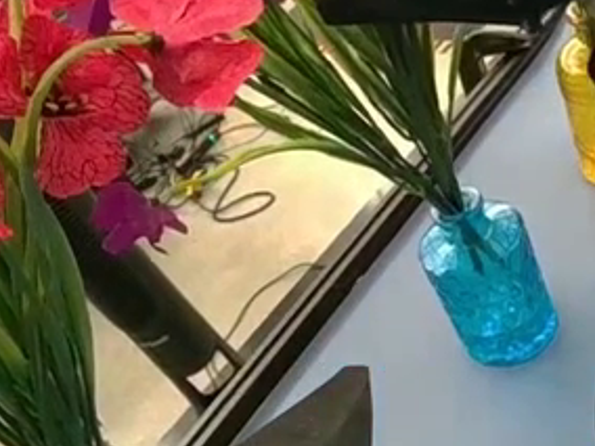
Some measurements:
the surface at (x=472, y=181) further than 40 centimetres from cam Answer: yes
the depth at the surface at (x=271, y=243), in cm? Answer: The depth is 228.0 centimetres.
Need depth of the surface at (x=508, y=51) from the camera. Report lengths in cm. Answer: Roughly 65.4 centimetres.
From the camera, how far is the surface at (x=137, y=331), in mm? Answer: Maybe 1445 millimetres.
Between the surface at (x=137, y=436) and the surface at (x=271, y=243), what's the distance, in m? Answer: Somewhere around 0.721 metres.
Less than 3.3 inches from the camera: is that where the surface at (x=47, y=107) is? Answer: no
